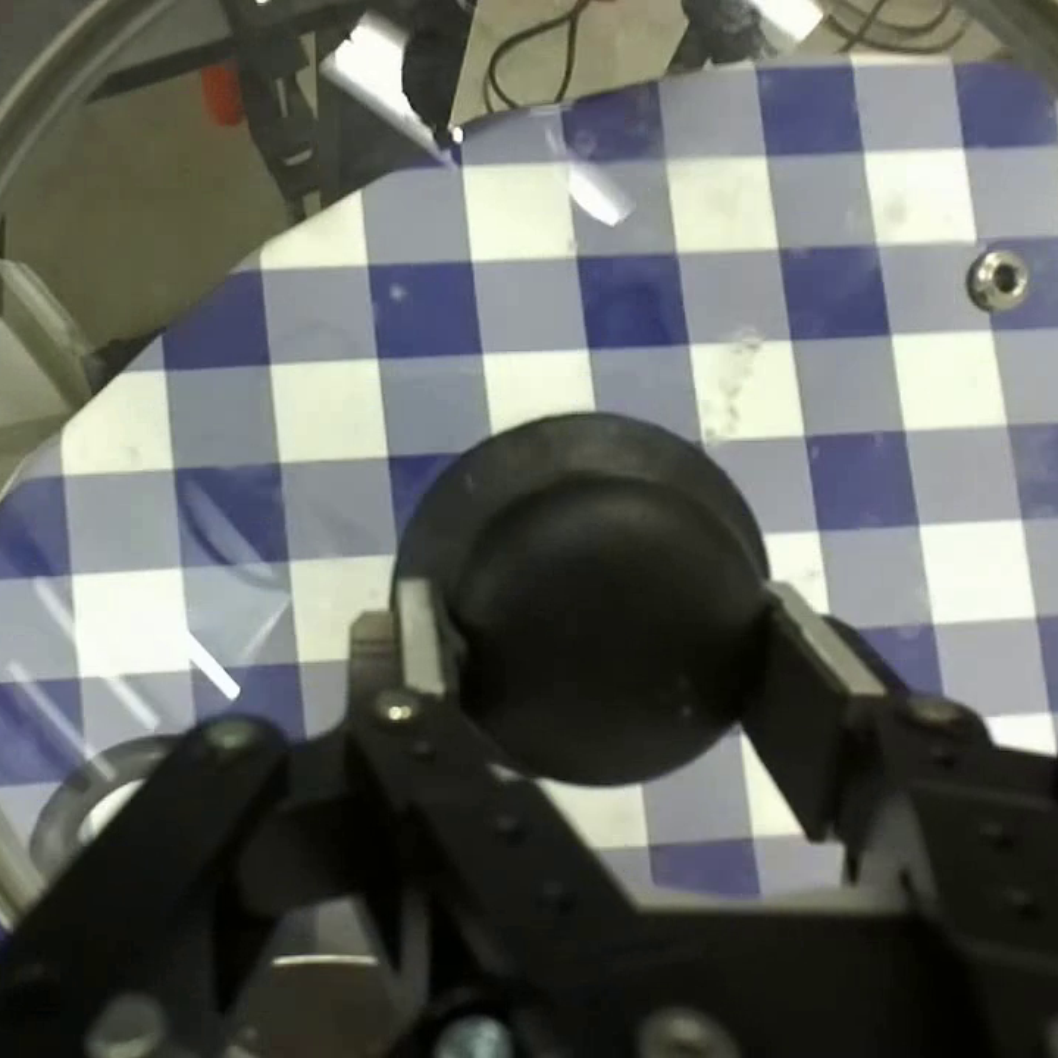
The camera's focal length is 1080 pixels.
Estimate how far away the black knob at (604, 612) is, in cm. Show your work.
Physical size ≈ 5.8 cm
Endpoints: (516, 428), (680, 768)
Size in pixels = √((680 - 516)² + (768 - 428)²) = 377 px
Distance = focal length × physical size / size in pixels = 1080 × 5.8 / 377 = 16.6 cm
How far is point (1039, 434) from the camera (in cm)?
45.1
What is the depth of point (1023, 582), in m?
0.445
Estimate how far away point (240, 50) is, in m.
0.199
